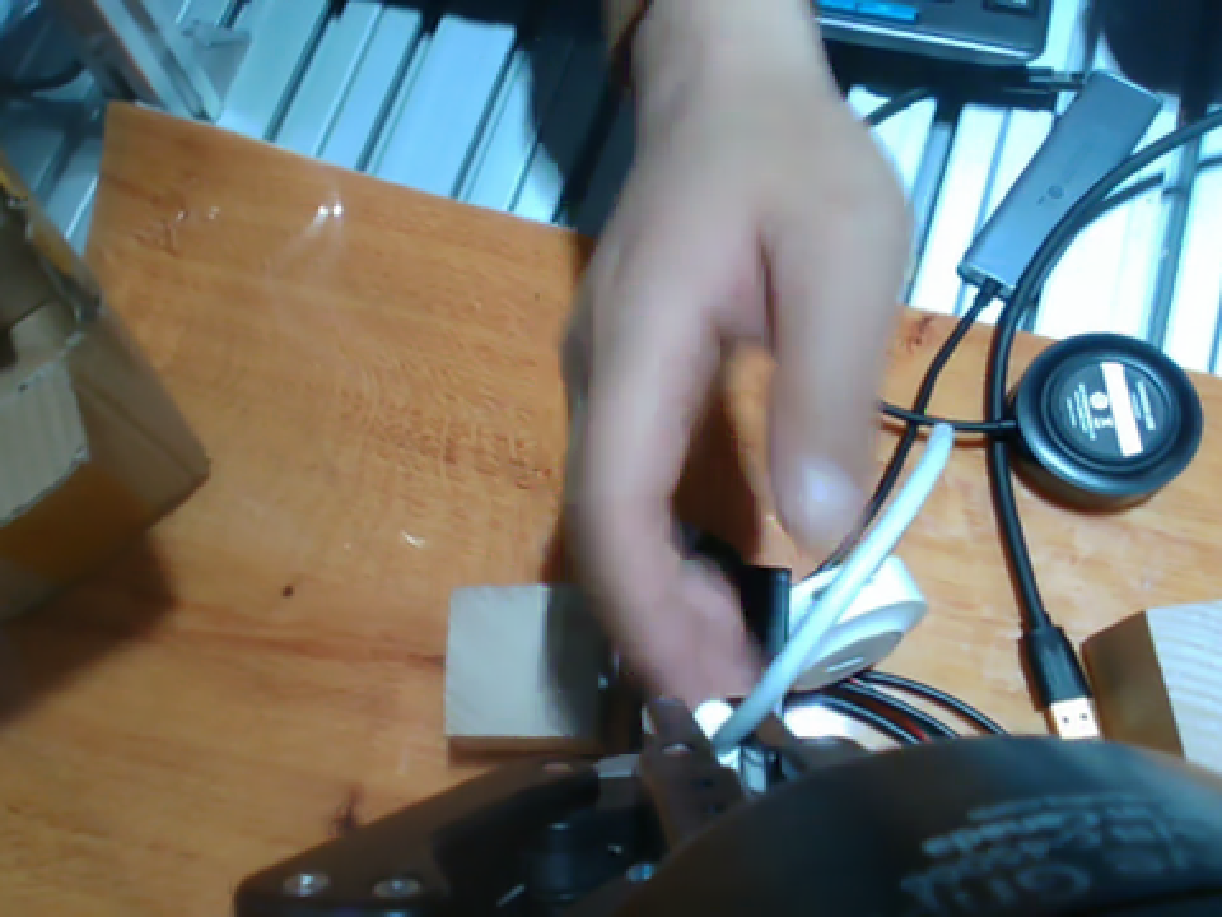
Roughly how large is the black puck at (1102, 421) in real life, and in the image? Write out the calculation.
Actual size ≈ 5.9 cm
Opposite edges: (1017, 421), (1200, 421)
Size in pixels = 1200 − 1017 = 183 px
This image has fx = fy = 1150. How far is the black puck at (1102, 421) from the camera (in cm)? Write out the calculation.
Depth = focal length × actual size / size in pixels = 1150 × 5.9 / 183 = 37.1 cm
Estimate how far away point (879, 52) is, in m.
0.48
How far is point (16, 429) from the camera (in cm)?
32.7
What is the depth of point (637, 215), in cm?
29.0
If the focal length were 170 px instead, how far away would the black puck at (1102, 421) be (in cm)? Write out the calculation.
Depth = focal length × actual size / size in pixels = 170 × 5.9 / 183 = 5.5 cm
